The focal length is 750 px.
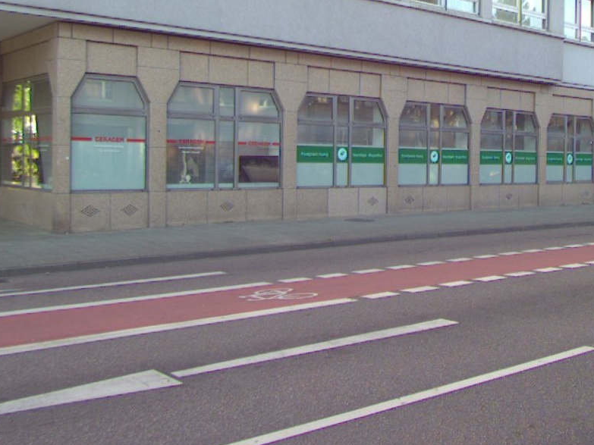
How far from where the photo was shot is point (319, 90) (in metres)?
18.6

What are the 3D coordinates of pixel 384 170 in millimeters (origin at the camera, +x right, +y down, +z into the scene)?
(2372, -1363, 20066)

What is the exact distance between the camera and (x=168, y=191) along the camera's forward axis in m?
16.4

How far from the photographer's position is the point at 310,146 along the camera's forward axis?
1855cm

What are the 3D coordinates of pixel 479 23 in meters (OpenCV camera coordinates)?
(5.32, -5.55, 21.19)

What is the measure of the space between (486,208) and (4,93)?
13.2 meters

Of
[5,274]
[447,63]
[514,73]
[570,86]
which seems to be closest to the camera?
[5,274]

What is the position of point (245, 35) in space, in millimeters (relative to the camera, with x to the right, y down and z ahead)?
(-1132, -4033, 16762)

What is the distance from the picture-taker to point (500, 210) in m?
21.3

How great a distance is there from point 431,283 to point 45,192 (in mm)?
9072

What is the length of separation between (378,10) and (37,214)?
9.39 meters

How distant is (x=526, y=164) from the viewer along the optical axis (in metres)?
23.6

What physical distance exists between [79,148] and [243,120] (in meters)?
3.81

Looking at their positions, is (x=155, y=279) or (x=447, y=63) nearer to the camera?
(x=155, y=279)

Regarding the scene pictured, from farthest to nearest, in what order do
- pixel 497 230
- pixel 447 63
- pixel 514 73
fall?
pixel 514 73 → pixel 447 63 → pixel 497 230

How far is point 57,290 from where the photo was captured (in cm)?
969

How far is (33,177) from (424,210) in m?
9.87

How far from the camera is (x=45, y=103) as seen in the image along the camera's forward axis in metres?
15.6

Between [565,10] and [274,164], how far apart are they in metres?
12.3

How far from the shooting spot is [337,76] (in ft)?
61.8

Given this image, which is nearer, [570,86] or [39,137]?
[39,137]

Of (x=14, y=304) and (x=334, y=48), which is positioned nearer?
(x=14, y=304)

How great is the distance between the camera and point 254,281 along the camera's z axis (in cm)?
1016
